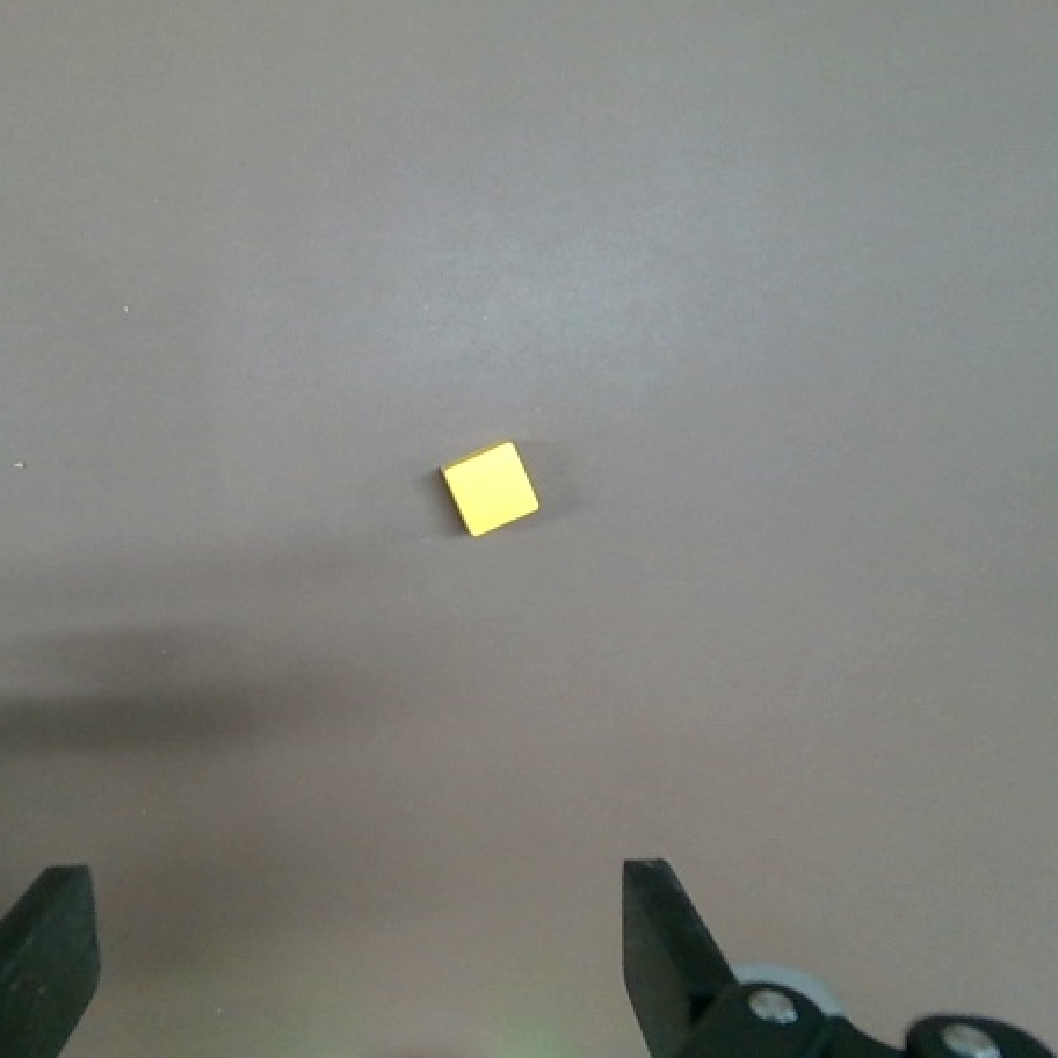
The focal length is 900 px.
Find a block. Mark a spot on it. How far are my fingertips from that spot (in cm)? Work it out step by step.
Where the fingertips would meet: at (359, 878), depth ≈ 16.4 cm
Block: at (493, 490), depth ≈ 61.6 cm
Forward = object depth − fingertip depth = 61.6 − 16.4 = 45.2 cm
Right of the fingertips ≈ 6.2 cm
Down from the fingertips ≈ -10.1 cm
Distance = √(forward² + right² + down²) = √(45.2² + 6.2² + (-10.1)²) = 46.7 cm
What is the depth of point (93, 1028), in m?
0.719
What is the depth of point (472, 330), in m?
0.637
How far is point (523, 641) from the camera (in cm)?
67.3
